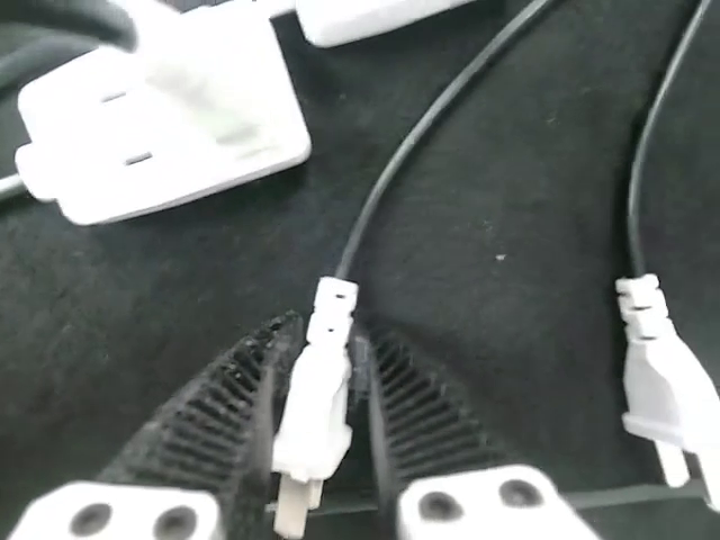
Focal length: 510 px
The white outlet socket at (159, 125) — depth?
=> 4 inches
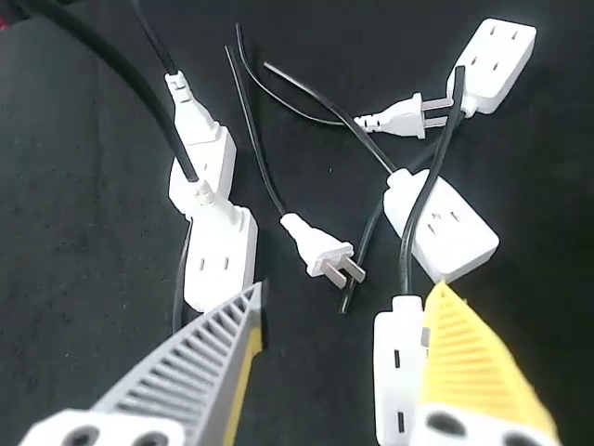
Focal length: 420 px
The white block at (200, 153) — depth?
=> 9 inches
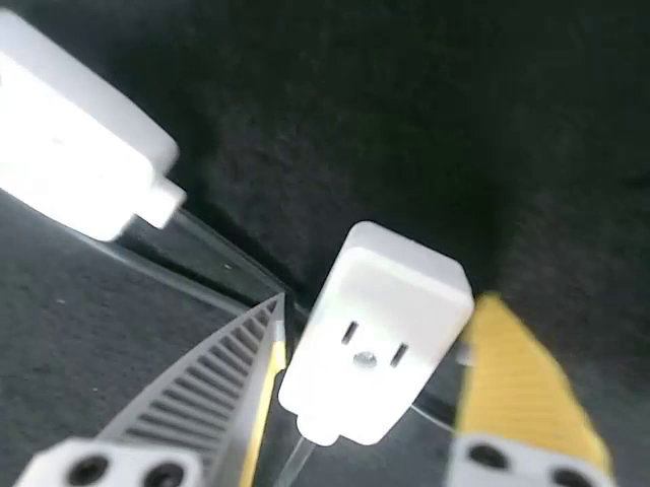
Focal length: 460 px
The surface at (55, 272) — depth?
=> 6 inches
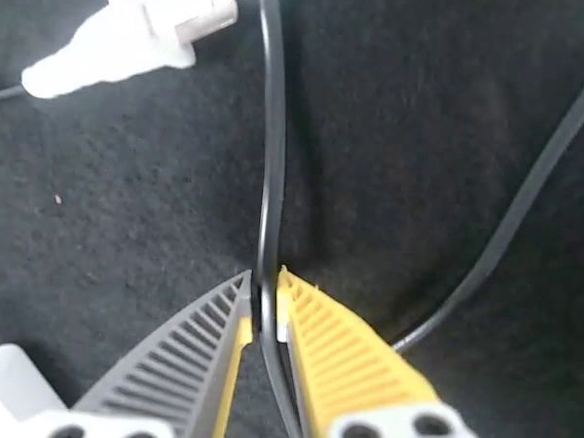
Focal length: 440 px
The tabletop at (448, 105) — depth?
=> 5 inches
